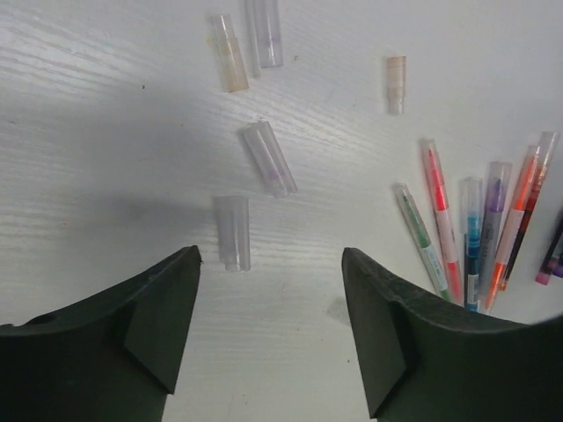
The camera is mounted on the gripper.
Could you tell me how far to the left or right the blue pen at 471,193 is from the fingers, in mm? 149 mm to the right
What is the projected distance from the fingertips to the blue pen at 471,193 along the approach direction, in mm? 94 mm
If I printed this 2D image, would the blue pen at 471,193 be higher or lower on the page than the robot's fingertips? higher
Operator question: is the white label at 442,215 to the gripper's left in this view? nope
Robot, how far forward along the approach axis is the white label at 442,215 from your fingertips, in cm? 7.3 cm
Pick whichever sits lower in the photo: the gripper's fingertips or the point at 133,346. the point at 133,346
